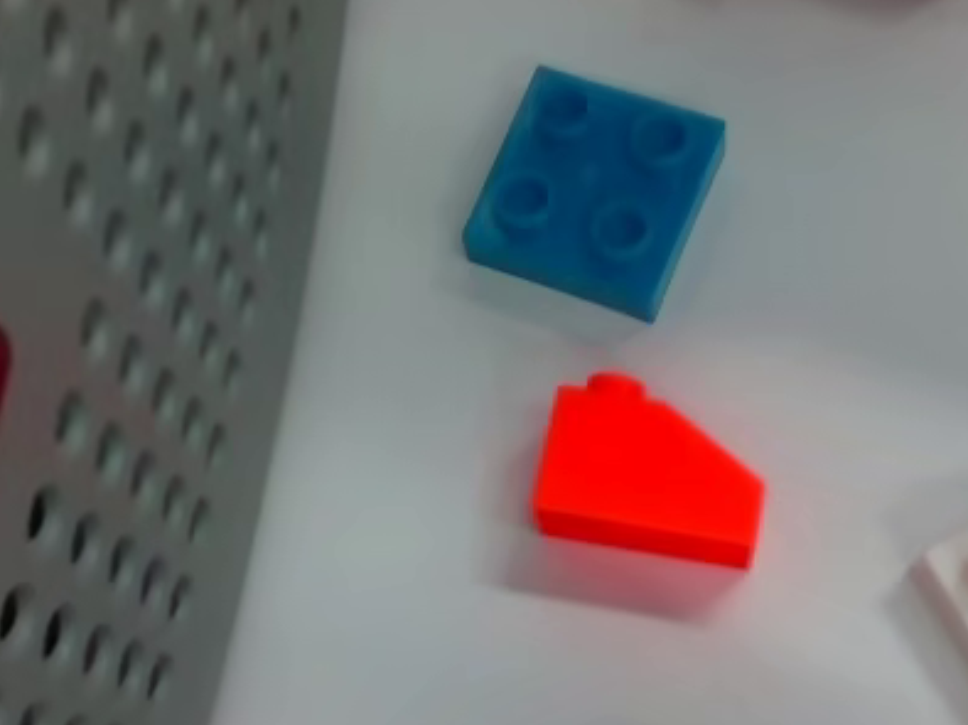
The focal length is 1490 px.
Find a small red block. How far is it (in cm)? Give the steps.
Position in the image: (635, 478)
Endpoints: (545, 447), (762, 488)
Size in pixels = √((762 − 545)² + (488 − 447)²) = 221 px
Real size ≈ 3.1 cm
Distance from the camera = focal length × real size ÷ size in pixels = 1490 × 3.1 ÷ 221 = 20.9 cm
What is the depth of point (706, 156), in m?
0.23
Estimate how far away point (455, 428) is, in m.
0.23
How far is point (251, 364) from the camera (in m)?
0.20
